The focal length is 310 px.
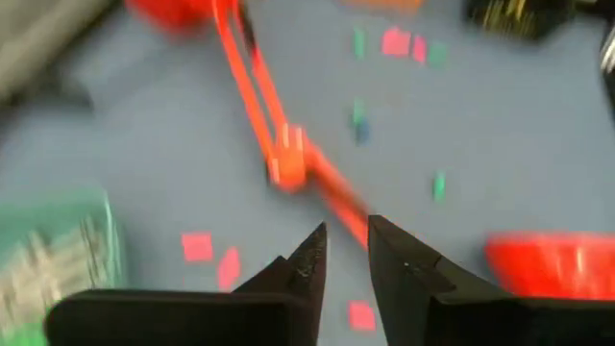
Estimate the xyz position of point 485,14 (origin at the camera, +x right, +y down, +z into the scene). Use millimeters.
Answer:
(282, -259, 495)

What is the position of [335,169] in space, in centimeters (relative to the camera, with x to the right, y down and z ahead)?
(2.8, -0.7, 34.5)

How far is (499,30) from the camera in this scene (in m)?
0.508

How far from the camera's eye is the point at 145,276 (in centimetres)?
26.7

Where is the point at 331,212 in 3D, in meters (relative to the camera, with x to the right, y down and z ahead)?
(0.021, 0.038, 0.321)

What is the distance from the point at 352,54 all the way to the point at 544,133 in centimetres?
28.5

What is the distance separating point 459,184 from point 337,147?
0.486 feet

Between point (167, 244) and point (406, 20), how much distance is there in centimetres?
47.3

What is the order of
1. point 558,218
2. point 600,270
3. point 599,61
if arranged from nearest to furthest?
1. point 600,270
2. point 558,218
3. point 599,61

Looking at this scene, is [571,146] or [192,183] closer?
[192,183]

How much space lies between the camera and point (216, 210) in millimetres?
304

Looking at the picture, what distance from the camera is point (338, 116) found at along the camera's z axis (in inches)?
15.06

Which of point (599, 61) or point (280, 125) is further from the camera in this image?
point (599, 61)

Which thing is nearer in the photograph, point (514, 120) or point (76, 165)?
point (76, 165)

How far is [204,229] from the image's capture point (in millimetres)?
294

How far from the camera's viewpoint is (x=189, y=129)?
0.344 m

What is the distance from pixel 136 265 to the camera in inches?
10.63

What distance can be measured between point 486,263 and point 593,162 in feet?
0.787

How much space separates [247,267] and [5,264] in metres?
0.193

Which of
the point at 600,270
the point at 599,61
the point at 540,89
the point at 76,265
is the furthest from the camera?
the point at 599,61

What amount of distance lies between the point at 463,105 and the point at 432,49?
109 millimetres

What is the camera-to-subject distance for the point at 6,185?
28.5cm

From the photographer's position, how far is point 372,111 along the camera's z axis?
39.4cm
